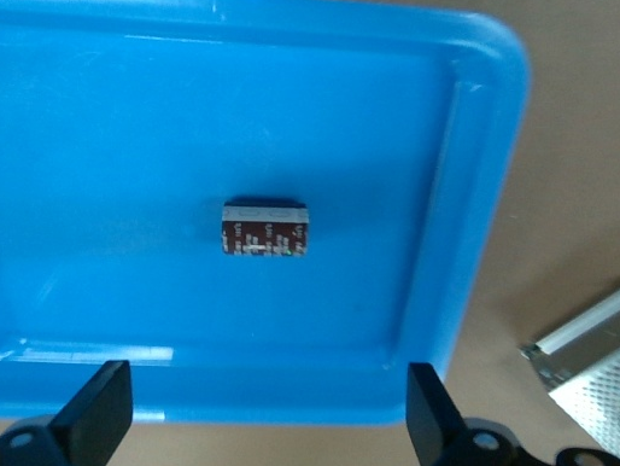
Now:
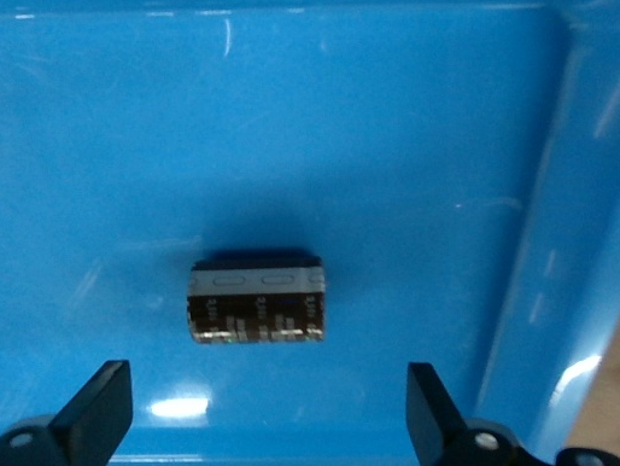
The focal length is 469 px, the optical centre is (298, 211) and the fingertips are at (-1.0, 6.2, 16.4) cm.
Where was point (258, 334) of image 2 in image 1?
[265, 248]
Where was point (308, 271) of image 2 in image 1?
[298, 210]
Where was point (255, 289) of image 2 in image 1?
[265, 218]
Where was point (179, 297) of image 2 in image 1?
[213, 223]
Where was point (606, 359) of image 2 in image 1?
[479, 295]
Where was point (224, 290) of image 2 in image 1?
[246, 218]
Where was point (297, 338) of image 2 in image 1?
[288, 252]
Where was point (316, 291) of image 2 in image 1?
[303, 222]
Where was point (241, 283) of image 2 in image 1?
[257, 214]
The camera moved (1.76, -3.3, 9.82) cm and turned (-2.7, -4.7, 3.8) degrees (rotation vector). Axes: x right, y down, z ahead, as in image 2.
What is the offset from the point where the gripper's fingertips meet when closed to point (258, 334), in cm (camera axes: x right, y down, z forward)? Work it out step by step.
Match in image 1: (265, 248)
Lens distortion: small
Corrected for the turn = (265, 248) rotated by (2.7, 4.7, -3.8) degrees = (305, 227)
Shift in y = 227 − 334 = -107 px
Pixels from centre = 227 − 211 = 16 px
Depth = (focal length × move down − pixels from centre × move ahead) / shift = (469 × (-3.3) − 16 × 9.82) / (-107) = (-1547.7 − 157.12) / (-107) = -1704.82 / (-107) = 15.9 cm
Right of the camera = (x − centre x) × depth / focal length = (258 − 298) × 15.9 / 469 = -1.4 cm
Down from the camera = (y − centre y) × depth / focal length = (334 − 211) × 15.9 / 469 = 4.2 cm
From the fingertips = (right, down, depth) − fingertips = (-1.4, 4.2, 15.9) − (-1.0, 6.2, 16.4) = (-0.4, -2.0, -0.5) cm
Is that point where the fingertips would close? no
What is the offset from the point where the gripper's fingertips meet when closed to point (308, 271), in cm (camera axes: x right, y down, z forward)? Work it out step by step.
Match in image 1: (298, 210)
Lens distortion: small
Corrected for the turn = (298, 210) rotated by (2.7, 4.7, -3.8) degrees = (336, 187)
Shift in y = 187 − 271 = -84 px
Pixels from centre = 187 − 211 = -24 px
Depth = (focal length × move down − pixels from centre × move ahead) / shift = (469 × (-3.3) − (-24) × 9.82) / (-84) = (-1547.7 − (-235.68)) / (-84) = -1312.02 / (-84) = 15.6 cm
Right of the camera = (x − centre x) × depth / focal length = (308 − 298) × 15.6 / 469 = 0.3 cm
Down from the camera = (y − centre y) × depth / focal length = (271 − 211) × 15.6 / 469 = 2.0 cm
From the fingertips = (right, down, depth) − fingertips = (0.3, 2.0, 15.6) − (-1.0, 6.2, 16.4) = (1.3, -4.2, -0.8) cm
Is that point where the fingertips would close? no
